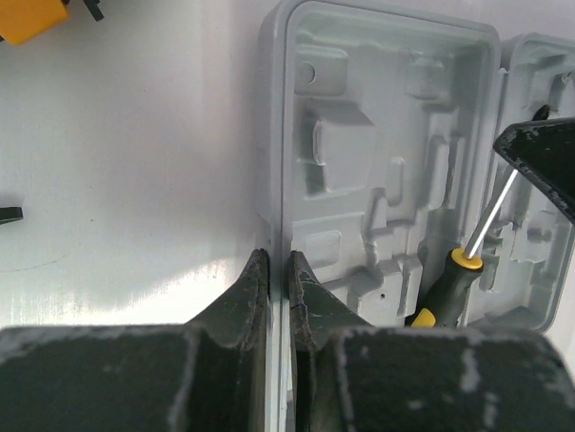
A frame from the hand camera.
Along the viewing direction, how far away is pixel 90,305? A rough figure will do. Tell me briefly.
Close to 5 inches.

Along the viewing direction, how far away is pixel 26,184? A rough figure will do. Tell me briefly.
Close to 4 inches.

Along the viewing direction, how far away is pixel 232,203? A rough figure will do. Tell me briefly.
Close to 6 inches.

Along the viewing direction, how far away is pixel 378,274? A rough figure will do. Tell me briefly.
Close to 7 inches.

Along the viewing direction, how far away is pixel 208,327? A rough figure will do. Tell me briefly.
Close to 3 inches.

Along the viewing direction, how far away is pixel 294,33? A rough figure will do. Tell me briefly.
Close to 5 inches.

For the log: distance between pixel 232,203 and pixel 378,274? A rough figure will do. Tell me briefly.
approx 3 inches

